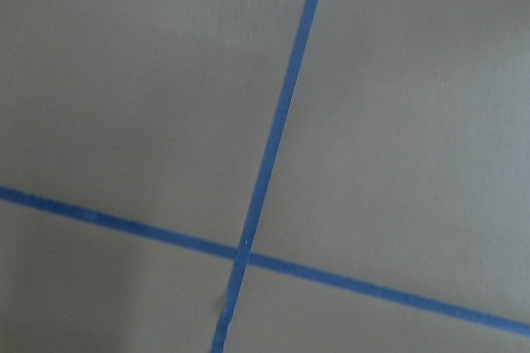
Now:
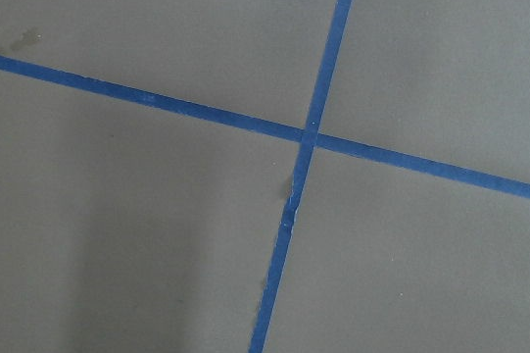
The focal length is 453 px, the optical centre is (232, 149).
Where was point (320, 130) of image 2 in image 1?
[252, 250]
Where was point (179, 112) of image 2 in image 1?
[120, 230]
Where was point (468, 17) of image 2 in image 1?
[380, 152]
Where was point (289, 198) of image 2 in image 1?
[222, 314]
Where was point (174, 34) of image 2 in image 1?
[119, 156]
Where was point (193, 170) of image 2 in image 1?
[131, 286]
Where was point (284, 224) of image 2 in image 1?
[217, 338]
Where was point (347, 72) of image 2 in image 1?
[277, 196]
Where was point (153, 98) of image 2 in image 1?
[95, 216]
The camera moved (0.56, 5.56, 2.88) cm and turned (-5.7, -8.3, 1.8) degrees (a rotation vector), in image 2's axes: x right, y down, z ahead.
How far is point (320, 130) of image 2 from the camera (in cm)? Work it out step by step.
Same point in image 1: (252, 250)
Lens distortion: small
Corrected for the turn = (252, 250) rotated by (5.7, 8.3, -1.8) degrees = (320, 203)
Disparity in y = 203 − 130 = 73 px
Pixels from centre = 203 − 149 = 54 px
Depth = (focal length × move down − pixels from centre × move ahead) / disparity = (453 × 5.56 − 54 × 2.88) / 73 = (2518.68 − 155.52) / 73 = 2363.16 / 73 = 32.4 cm
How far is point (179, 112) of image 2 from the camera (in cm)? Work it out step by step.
Same point in image 1: (120, 230)
Lens distortion: small
Corrected for the turn = (120, 230) rotated by (5.7, 8.3, -1.8) degrees = (190, 185)
Disparity in y = 185 − 112 = 73 px
Pixels from centre = 185 − 149 = 36 px
Depth = (focal length × move down − pixels from centre × move ahead) / disparity = (453 × 5.56 − 36 × 2.88) / 73 = (2518.68 − 103.68) / 73 = 2415 / 73 = 33.1 cm
